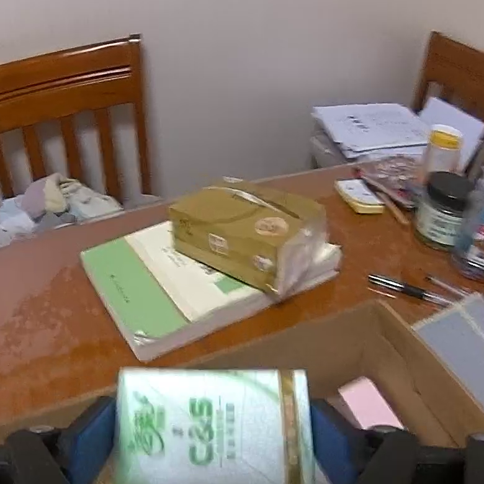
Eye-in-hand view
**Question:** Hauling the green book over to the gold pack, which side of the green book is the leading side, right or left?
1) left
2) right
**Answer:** 2)

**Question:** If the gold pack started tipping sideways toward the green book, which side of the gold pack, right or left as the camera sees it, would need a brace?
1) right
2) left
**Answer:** 2)

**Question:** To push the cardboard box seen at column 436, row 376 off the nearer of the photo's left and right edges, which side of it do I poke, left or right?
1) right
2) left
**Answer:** 2)

